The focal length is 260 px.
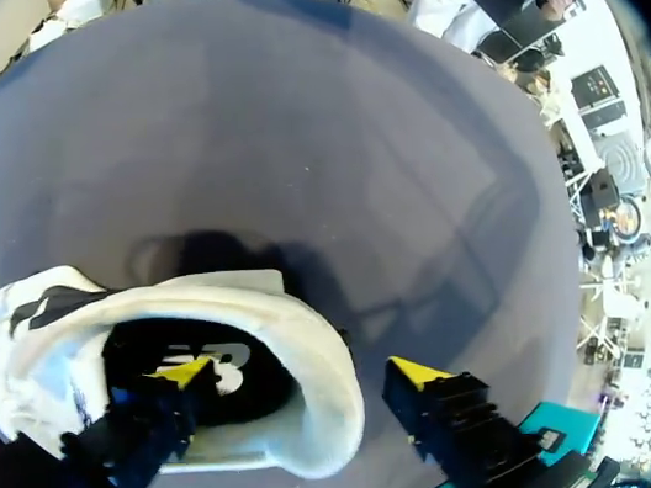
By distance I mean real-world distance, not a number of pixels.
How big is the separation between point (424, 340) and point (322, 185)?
0.15m

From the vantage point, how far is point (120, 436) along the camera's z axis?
3.6 centimetres

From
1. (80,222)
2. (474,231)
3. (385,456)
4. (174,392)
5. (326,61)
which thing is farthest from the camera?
(474,231)

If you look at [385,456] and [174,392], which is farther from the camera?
[385,456]

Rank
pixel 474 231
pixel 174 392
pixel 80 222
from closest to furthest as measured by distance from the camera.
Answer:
pixel 174 392 < pixel 80 222 < pixel 474 231

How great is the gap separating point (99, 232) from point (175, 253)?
0.210 ft

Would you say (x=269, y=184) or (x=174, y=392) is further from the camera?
(x=269, y=184)

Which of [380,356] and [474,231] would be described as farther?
[474,231]

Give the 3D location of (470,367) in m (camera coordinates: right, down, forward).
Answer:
(0.153, 0.124, 0.218)

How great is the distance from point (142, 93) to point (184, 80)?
3.8cm

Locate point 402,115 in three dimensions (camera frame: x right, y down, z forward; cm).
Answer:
(7.9, -12.9, 23.0)

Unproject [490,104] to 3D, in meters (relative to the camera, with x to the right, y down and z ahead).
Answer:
(0.268, -0.227, 0.312)

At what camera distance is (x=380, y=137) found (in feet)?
0.70

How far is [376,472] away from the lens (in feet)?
0.56

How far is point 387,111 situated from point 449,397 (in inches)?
9.39

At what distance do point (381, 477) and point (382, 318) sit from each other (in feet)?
0.55

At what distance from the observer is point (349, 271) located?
18.6cm

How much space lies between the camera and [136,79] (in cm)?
15.0

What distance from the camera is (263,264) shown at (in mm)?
167

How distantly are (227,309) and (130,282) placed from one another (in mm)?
111

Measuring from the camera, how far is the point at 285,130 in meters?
0.19

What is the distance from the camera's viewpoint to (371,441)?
0.17 meters

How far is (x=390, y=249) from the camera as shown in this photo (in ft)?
0.66
